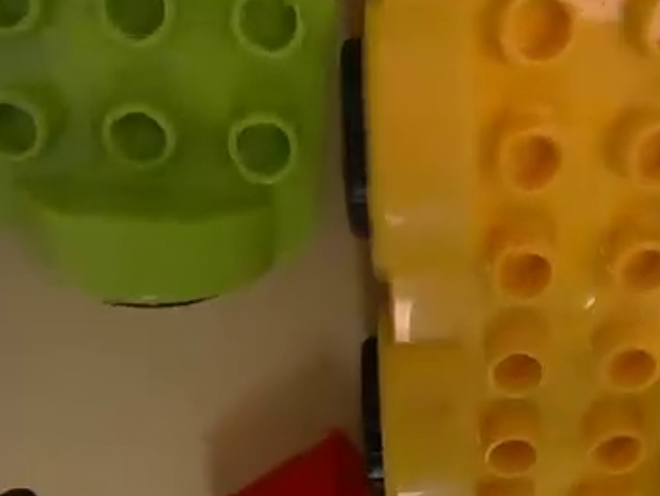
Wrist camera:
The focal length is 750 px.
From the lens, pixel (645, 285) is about 10 centimetres away.
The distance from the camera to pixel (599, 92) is 9 centimetres.
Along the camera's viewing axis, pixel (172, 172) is 10 centimetres out.
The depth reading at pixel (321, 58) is 10 centimetres.
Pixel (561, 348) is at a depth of 11 centimetres.
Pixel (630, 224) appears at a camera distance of 10 centimetres.
